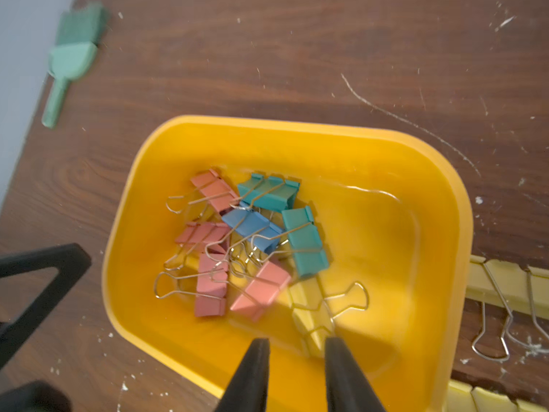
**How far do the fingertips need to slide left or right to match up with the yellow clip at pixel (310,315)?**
2.0 centimetres right

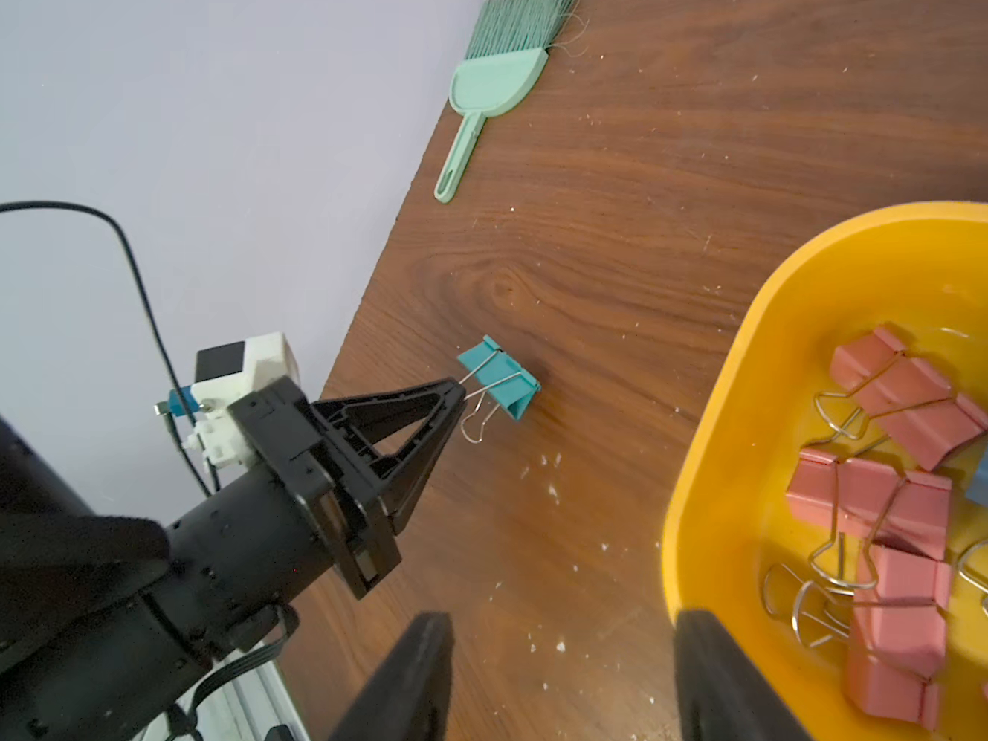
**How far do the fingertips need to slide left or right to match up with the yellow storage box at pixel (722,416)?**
6.9 centimetres right

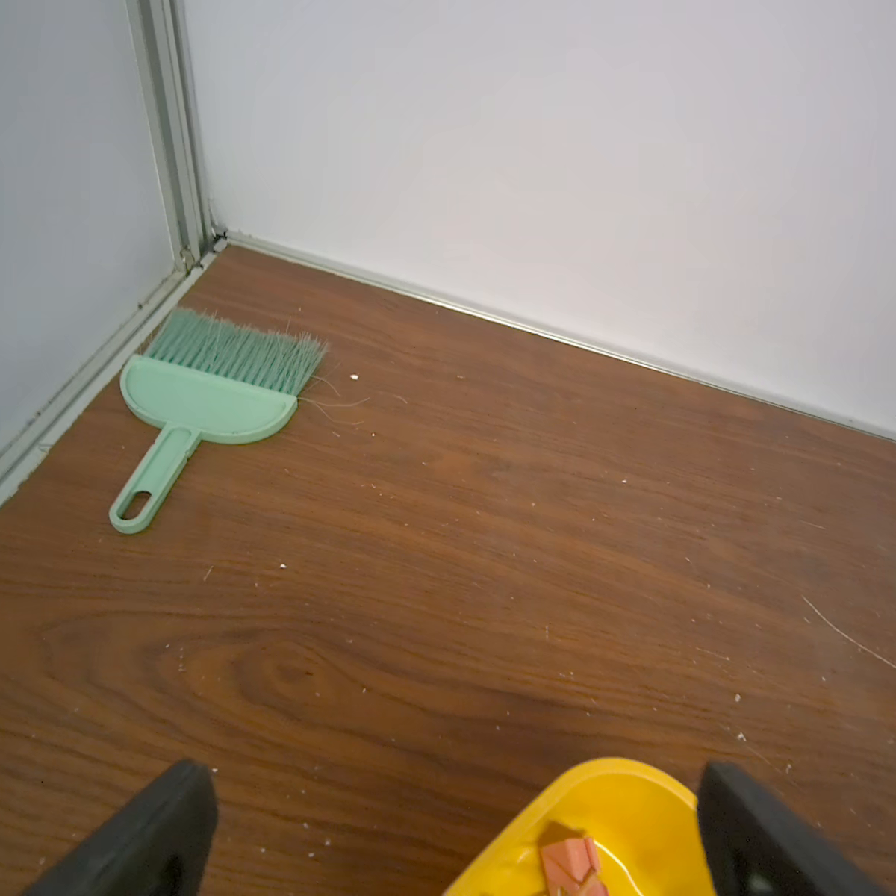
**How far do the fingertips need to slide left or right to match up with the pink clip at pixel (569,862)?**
5.7 centimetres right

